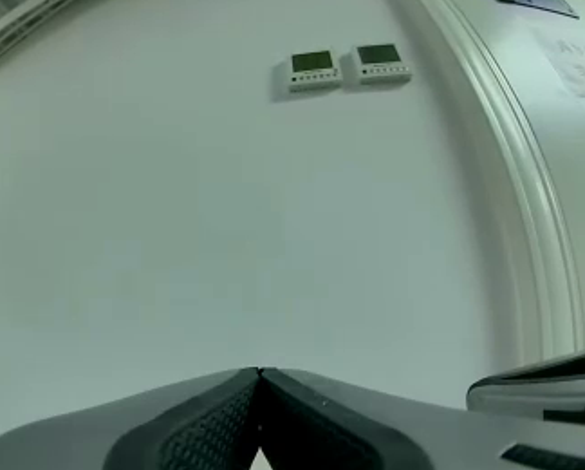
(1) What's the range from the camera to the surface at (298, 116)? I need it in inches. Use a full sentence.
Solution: From where the picture was taken, the surface at (298, 116) is about 15.5 in away.
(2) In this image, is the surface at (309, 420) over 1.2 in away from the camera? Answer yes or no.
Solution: Yes
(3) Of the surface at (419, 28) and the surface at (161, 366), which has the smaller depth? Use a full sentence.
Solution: Of the surface at (419, 28) and the surface at (161, 366), nearest the camera position is the surface at (161, 366).
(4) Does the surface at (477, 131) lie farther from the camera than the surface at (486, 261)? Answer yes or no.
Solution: Yes
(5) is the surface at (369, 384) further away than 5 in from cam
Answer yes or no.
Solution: Yes
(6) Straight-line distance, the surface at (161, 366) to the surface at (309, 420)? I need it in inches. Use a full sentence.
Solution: The distance from the surface at (161, 366) to the surface at (309, 420) is 12.2 in.
